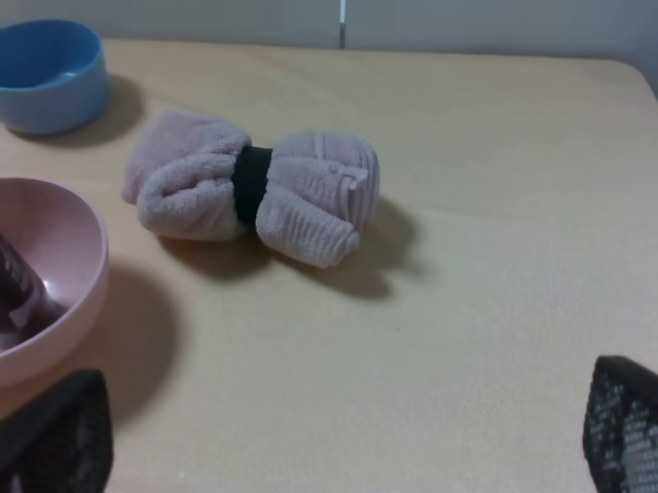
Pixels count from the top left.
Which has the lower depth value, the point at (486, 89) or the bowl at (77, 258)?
The bowl at (77, 258)
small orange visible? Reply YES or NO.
NO
